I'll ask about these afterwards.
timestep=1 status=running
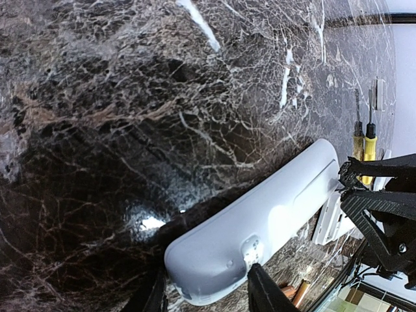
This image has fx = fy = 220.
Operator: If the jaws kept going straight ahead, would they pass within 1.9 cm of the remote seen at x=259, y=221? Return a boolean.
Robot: False
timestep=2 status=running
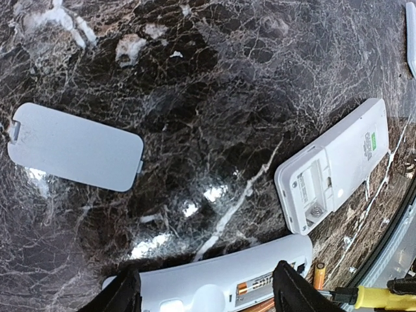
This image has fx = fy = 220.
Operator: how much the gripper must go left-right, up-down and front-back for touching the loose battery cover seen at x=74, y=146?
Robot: Left 5.6 cm / up 5.7 cm / forward 1.5 cm.
